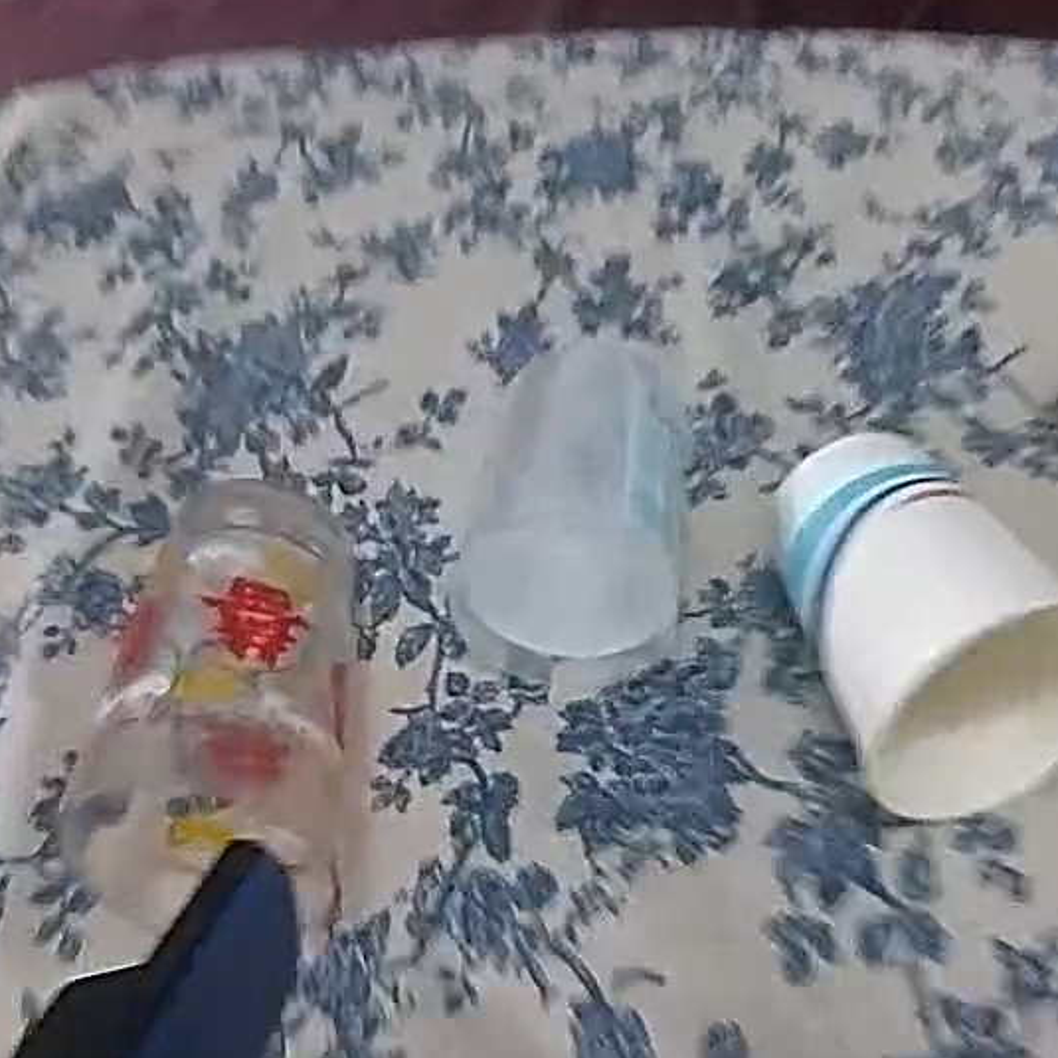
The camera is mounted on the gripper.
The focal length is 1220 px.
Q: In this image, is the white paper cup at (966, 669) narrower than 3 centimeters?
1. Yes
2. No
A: 2. No
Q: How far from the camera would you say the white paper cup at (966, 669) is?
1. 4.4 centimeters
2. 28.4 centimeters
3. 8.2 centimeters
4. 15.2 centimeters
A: 2. 28.4 centimeters
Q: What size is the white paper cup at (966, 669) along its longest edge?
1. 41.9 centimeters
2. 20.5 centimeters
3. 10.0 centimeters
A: 3. 10.0 centimeters
